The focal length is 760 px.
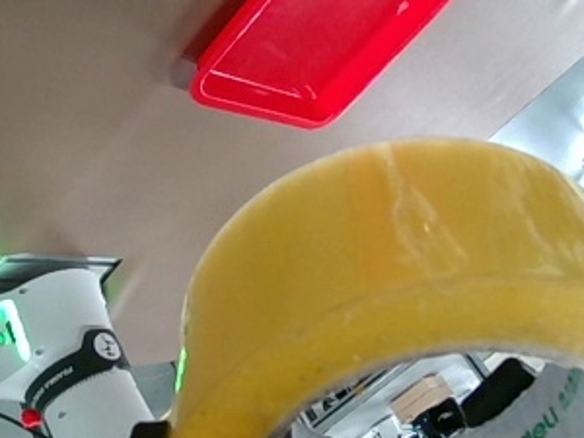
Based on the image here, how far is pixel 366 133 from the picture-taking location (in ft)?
3.675

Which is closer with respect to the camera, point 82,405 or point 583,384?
point 583,384

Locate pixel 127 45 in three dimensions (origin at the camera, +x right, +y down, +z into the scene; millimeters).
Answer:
(-155, -163, 695)

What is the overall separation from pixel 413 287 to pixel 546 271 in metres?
0.022

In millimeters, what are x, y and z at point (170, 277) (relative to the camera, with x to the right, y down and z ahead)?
(-189, 89, 1165)

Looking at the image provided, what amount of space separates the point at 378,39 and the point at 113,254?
0.444 metres

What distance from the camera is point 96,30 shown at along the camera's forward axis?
65.8cm

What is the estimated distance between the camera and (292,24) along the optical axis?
0.802m

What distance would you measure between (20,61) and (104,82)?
0.098 meters

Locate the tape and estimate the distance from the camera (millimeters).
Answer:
[411,269], 122 millimeters

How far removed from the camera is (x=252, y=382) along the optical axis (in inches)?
4.95

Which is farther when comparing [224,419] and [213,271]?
[213,271]

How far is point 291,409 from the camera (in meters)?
0.129

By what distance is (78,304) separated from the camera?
0.929 meters

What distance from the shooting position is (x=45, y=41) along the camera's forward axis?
0.636m

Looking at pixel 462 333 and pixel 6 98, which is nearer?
pixel 462 333

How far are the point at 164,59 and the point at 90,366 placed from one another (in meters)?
0.378

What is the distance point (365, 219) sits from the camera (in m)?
0.134
